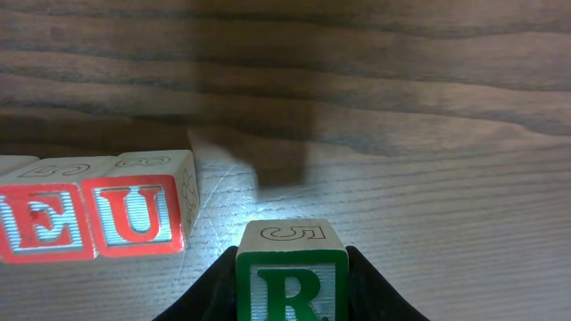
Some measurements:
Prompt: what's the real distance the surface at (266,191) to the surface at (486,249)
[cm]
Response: about 12.7 centimetres

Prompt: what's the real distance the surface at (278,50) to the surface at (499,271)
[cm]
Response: about 17.1 centimetres

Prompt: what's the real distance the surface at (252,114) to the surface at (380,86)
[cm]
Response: about 5.6 centimetres

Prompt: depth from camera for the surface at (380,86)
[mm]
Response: about 124 millimetres

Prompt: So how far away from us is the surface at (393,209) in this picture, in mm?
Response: about 143 millimetres

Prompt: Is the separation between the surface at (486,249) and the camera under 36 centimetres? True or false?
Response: true

